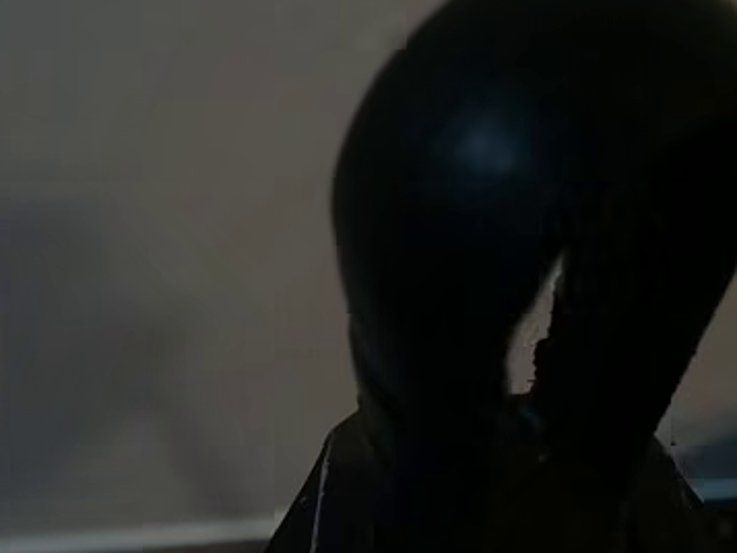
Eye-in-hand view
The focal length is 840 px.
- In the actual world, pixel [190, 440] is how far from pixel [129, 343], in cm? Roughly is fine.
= 12
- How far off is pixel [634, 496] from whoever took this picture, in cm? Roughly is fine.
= 7
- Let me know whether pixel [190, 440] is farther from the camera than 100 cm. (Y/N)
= N
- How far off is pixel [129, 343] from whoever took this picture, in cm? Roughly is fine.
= 43
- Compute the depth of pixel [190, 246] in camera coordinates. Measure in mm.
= 362
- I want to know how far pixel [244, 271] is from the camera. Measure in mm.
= 377
